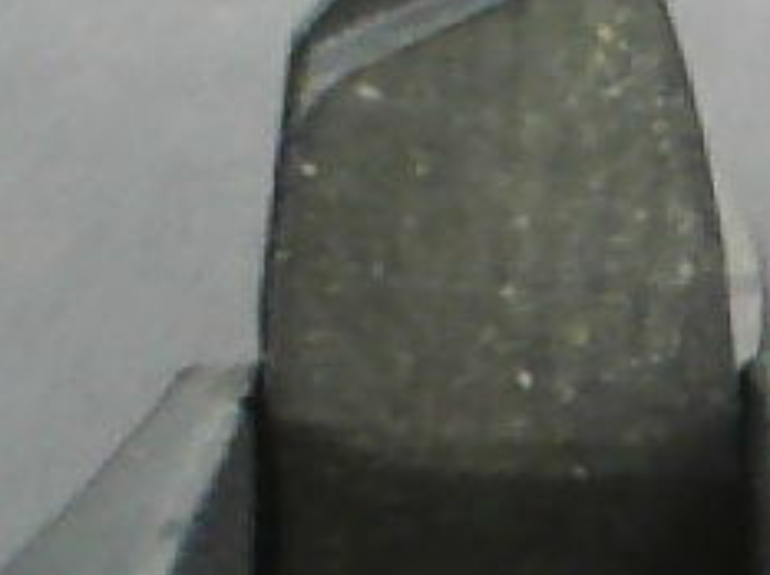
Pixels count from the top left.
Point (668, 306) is 9 inches above the table.
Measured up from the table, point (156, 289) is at 0 inches.
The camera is 13 inches above the table.
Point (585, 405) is 9 inches above the table.
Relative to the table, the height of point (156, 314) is 0 inches.
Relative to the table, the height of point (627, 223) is 10 inches.
